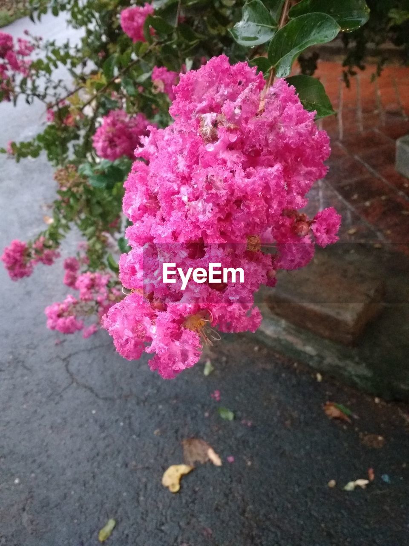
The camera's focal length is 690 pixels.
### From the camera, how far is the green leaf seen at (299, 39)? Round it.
48 cm

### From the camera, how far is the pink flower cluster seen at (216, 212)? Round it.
44 cm

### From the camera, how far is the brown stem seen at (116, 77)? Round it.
75 cm

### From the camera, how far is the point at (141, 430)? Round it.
93 cm

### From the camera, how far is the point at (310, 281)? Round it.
97 cm

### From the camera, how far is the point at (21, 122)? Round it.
90 cm

